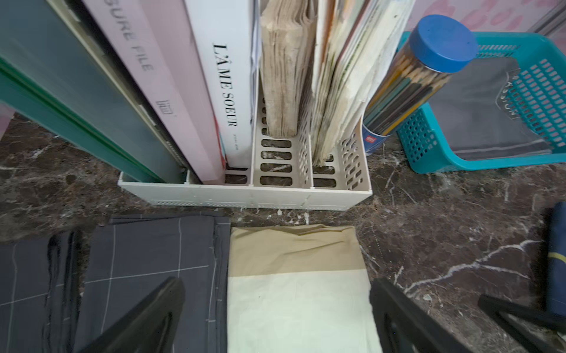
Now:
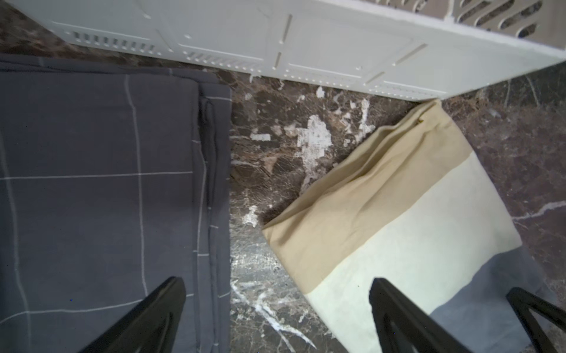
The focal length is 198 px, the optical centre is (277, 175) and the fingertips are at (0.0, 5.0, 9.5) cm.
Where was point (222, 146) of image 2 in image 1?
[225, 249]
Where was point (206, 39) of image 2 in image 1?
[218, 199]
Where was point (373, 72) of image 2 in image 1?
[300, 202]
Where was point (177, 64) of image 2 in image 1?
[203, 207]
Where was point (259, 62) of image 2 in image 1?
[244, 203]
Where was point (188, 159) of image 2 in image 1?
[206, 258]
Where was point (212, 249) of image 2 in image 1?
[217, 316]
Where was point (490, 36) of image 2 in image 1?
[332, 190]
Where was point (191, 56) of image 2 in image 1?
[210, 204]
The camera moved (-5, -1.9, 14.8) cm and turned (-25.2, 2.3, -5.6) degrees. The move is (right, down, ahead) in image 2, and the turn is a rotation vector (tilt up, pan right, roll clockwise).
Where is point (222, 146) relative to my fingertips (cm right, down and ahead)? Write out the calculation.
Match in image 1: (225, 249)
Lens distortion: small
Without the rotation = (225, 249) rotated by (25.2, -2.3, 5.6) degrees = (217, 154)
Disparity in y = 154 - 146 = 8 px, too small to triangulate
Depth ≈ 16.6 cm
Right of the camera ≈ -4.6 cm
Down from the camera ≈ -2.2 cm
Offset = (right, down, depth) - fingertips = (-4.6, -2.2, 16.6) - (0.0, 5.0, 9.5) = (-4.6, -7.2, 7.1) cm
Is that point where the fingertips would close? no
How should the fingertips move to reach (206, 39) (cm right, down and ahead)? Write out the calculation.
Match in image 1: (218, 199)
Lens distortion: small, but non-square pixels can throw off triangulation
Depth ≈ 13.4 cm
Right of the camera ≈ -4.8 cm
Down from the camera ≈ -8.7 cm
Offset = (right, down, depth) - fingertips = (-4.8, -8.7, 13.4) - (0.0, 5.0, 9.5) = (-4.8, -13.7, 3.9) cm
Is that point where the fingertips would close? no
